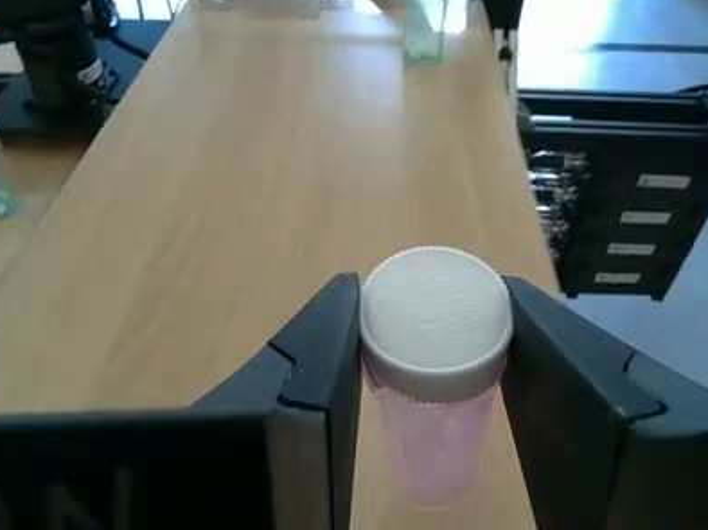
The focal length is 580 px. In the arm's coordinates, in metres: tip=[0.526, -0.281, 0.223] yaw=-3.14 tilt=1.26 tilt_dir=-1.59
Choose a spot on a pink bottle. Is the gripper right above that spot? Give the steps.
Pink bottle: at (435, 295)
Spot straight below the gripper: (436, 313)
Gap right in the image ≈ -0.001 m
Gap up in the image ≈ -0.002 m
Image right, in the arm's axes = (cos(yaw), sin(yaw)) = (cos(-3.14), sin(-3.14)) = (-1.000, -0.002)
Image up, in the arm's axes = (-sin(yaw), cos(yaw)) = (0.002, -1.000)
Move = gap right × image right + gap up × image up = -0.001 × (-1.000, -0.002) + (-0.002) × (0.002, -1.000) = (0.001, 0.002) m
Target = tip + move = (0.526, -0.281) + (0.001, 0.002) = (0.527, -0.279) m
Length of the move = √(0.001² + 0.002²) = 0.002 m
Lined up (within 0.02 m)? 0.002 < 0.02, so yes
